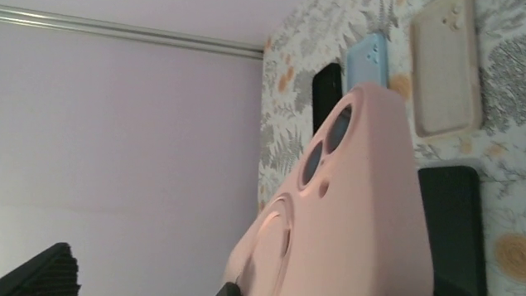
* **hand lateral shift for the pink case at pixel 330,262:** right by 0.024m
